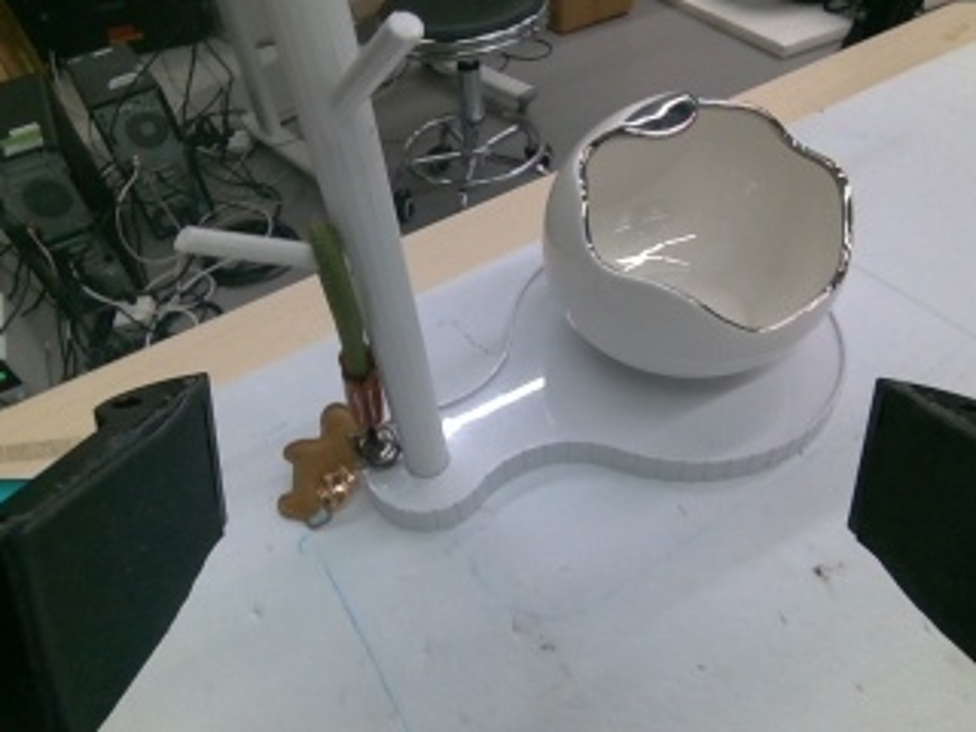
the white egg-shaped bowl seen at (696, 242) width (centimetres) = 13.4
